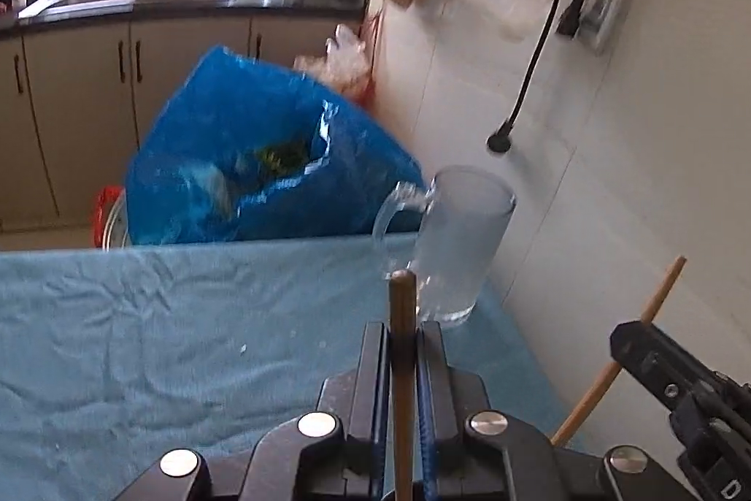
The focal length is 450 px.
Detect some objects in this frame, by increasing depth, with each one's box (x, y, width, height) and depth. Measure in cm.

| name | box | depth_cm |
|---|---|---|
| clear glass pitcher | [372, 166, 144, 158] | 38.7 |
| blue plastic bag | [126, 48, 297, 197] | 71.9 |
| clear plastic bag | [293, 24, 79, 80] | 109.4 |

